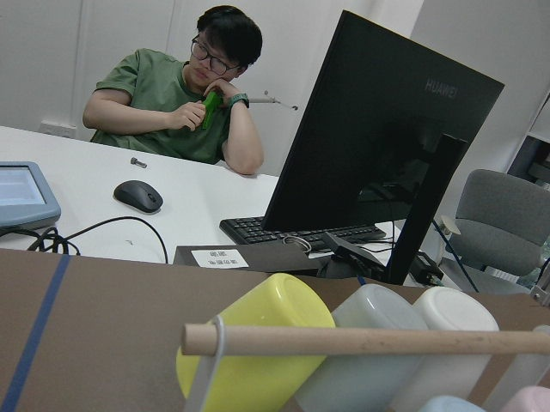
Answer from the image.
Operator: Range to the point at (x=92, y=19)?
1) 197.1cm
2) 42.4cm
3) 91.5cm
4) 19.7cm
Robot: 1
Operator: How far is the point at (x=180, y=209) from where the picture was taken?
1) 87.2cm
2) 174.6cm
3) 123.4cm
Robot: 1
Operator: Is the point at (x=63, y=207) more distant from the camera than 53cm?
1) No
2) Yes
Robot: 2
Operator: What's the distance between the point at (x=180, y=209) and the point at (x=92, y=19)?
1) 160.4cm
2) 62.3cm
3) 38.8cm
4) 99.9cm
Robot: 1
